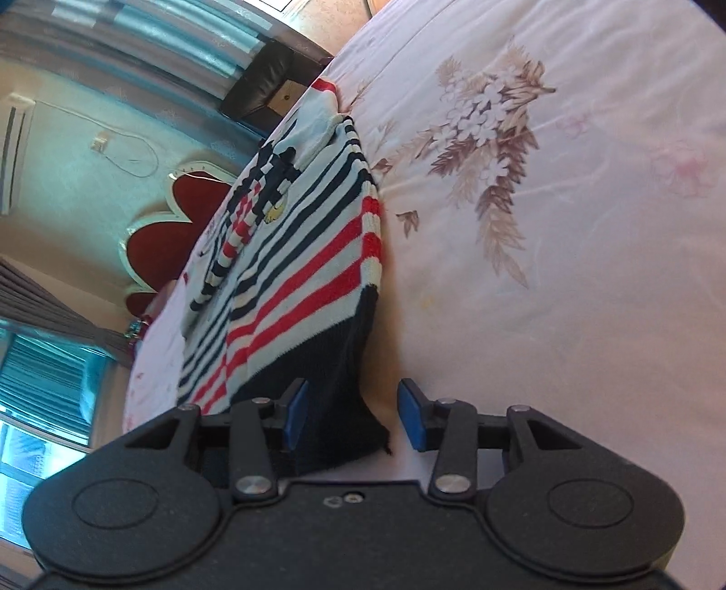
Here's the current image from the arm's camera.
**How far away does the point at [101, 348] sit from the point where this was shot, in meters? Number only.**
1.851

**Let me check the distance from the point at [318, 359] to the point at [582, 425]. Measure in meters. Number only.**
0.146

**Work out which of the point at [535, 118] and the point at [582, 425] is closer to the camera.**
point at [582, 425]

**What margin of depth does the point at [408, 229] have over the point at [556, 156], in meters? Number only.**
0.069

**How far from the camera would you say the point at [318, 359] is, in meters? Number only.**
0.197

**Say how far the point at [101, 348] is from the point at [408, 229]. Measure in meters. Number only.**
2.476

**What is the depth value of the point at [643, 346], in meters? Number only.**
0.077

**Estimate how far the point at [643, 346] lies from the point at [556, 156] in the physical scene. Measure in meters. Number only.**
0.088

